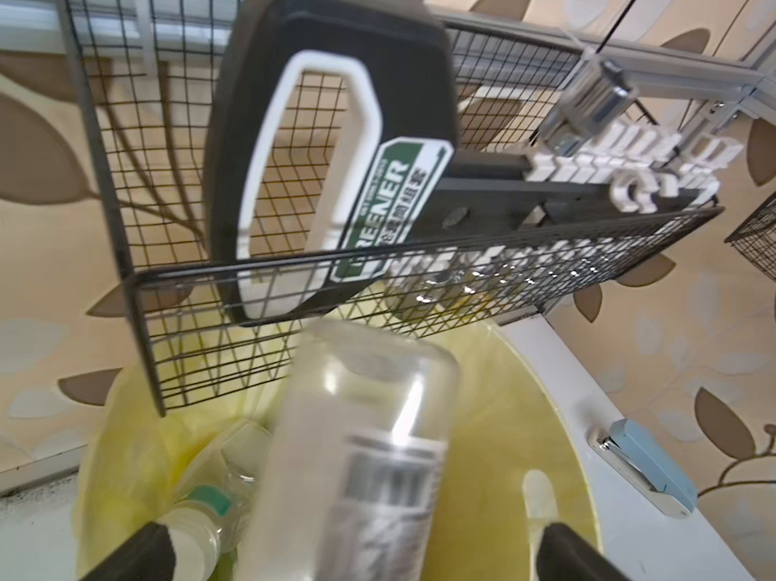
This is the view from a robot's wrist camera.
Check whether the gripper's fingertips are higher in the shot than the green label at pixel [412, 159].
No.
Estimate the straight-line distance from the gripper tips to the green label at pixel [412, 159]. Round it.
Approximately 4 in.
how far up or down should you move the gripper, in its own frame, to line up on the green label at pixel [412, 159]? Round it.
Up 3 in.
